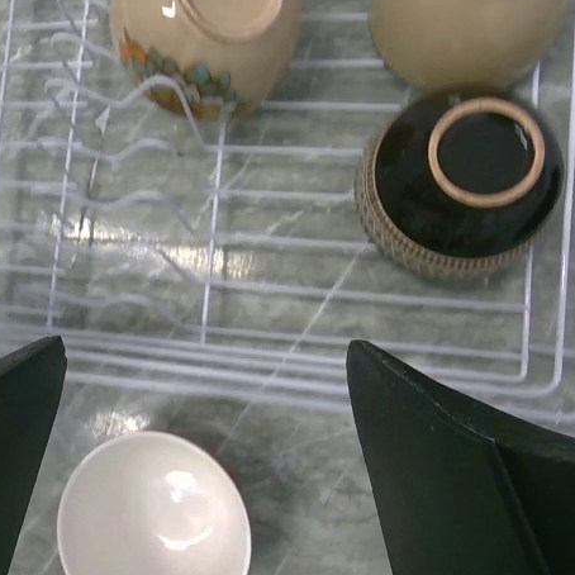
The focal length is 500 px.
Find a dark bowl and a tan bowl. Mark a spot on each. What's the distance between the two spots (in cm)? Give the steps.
Dark bowl: pixel (459, 188), depth ≈ 24.3 cm
Tan bowl: pixel (223, 42), depth ≈ 25.3 cm
Offset across the image ≈ 13.9 cm
Depth offset = 25.3 - 24.3 = 1.0 cm
Distance = √(offset across the image² + depth offset²) = √(13.9² + 1.0²) = 13.9 cm
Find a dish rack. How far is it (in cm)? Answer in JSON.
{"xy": [198, 260], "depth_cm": 35.2}
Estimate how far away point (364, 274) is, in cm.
33.0
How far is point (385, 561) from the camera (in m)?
0.315
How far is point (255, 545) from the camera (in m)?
0.332
